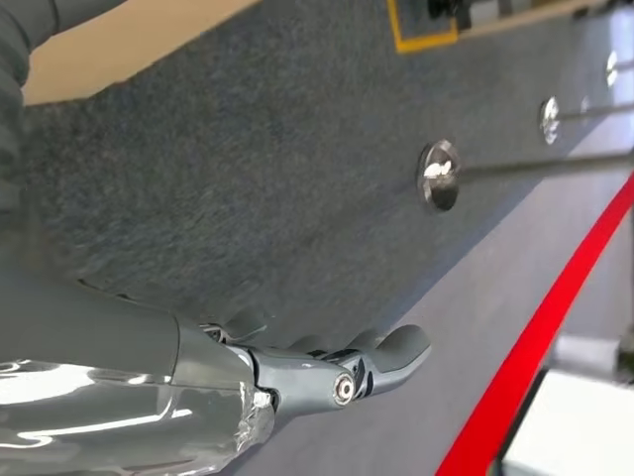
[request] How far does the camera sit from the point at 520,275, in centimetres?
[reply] It's about 259.8 cm away.
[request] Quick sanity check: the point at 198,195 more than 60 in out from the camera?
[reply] No
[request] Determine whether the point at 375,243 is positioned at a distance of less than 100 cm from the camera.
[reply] No
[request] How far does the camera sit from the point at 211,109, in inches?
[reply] Its depth is about 43.6 in.
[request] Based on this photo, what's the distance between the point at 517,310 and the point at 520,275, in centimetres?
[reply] It comes to 21.5 cm.
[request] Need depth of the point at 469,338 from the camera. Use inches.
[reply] The camera is 83.9 in from the point at 469,338.
